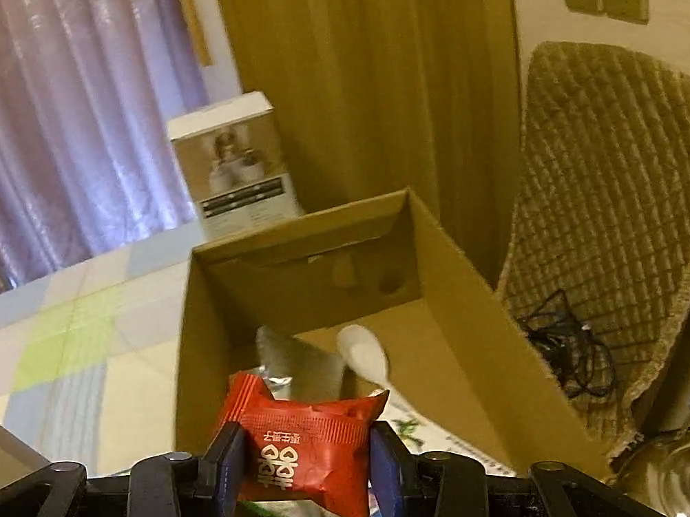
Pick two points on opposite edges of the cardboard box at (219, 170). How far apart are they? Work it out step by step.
Actual size ≈ 12.6 cm
Endpoints: (186, 181), (281, 152)
Size in the image = √((281 − 186)² + (181 − 152)²) = 99 px
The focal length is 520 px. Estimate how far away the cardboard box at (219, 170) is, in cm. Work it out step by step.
Distance from the camera = focal length × actual size ÷ size in the image = 520 × 12.6 ÷ 99 = 66.2 cm
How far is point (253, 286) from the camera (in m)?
0.502
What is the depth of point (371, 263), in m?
0.503
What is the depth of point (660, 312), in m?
0.580
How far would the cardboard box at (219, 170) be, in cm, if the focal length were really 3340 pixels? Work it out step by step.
Distance from the camera = focal length × actual size ÷ size in the image = 3340 × 12.6 ÷ 99 = 425.1 cm
